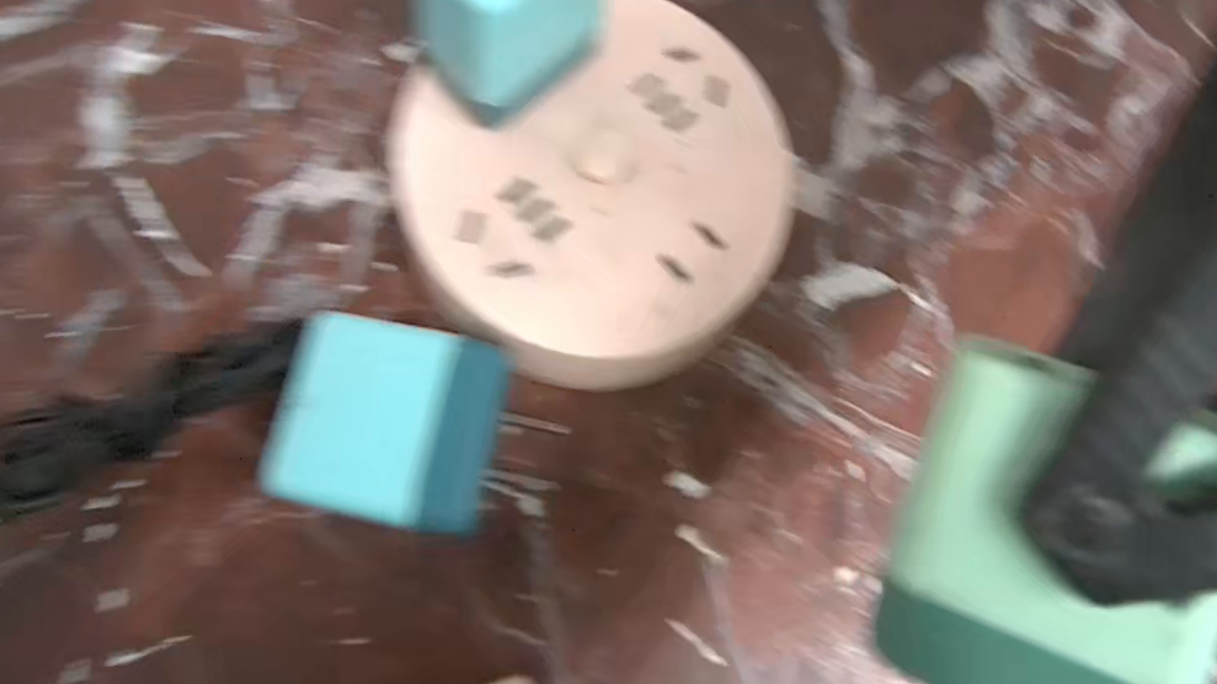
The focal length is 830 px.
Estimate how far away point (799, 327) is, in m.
0.237
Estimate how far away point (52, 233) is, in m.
0.210
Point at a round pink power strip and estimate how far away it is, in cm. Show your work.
Position in the image: (593, 228)
Edge pixels: (420, 270), (782, 121)
Size in the image = sqrt((782 - 420)**2 + (270 - 121)**2) = 391 px
Real size ~ 10.2 cm
Depth = focal length * real size / size in the image = 830 * 10.2 / 391 = 21.7 cm
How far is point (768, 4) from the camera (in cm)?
27.4
